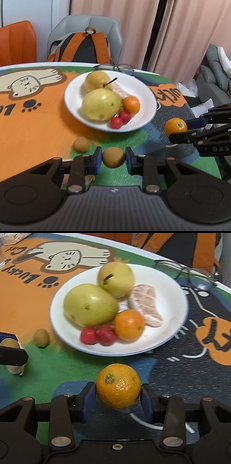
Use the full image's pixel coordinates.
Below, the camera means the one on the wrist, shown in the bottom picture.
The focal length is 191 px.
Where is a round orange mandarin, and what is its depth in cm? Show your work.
Position in the image: (118, 386)
Edges: (114, 409), (122, 364)
Span in the image = √((122 − 114)² + (409 − 364)²) = 46 px
True span ≈ 3.4 cm
Distance = focal length × true span ÷ span in the image = 191 × 3.4 ÷ 46 = 14.1 cm
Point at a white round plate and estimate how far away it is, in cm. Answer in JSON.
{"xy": [173, 315], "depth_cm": 26.8}
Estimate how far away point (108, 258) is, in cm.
44.2
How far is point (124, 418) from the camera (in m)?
0.20
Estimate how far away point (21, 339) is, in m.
0.29
